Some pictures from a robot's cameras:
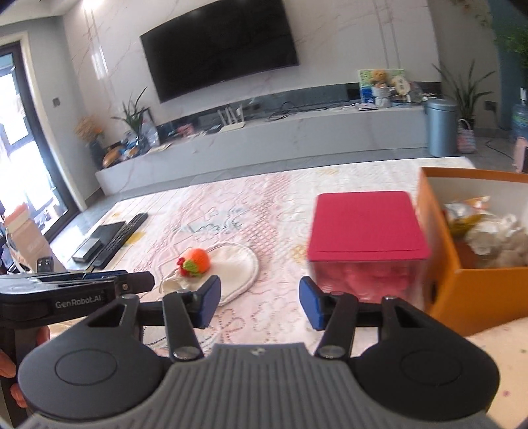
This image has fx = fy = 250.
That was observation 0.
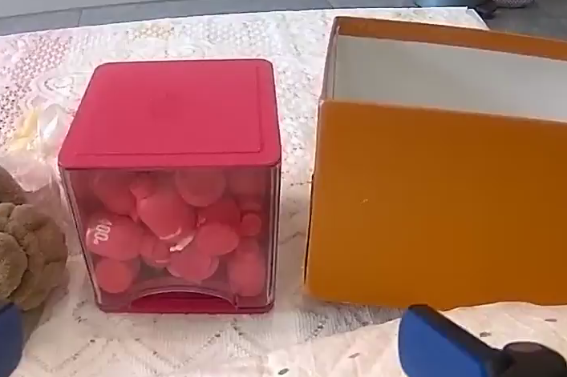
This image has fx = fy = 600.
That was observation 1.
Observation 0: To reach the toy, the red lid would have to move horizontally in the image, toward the left.
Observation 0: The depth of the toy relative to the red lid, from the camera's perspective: farther.
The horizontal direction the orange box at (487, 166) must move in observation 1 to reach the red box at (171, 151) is left.
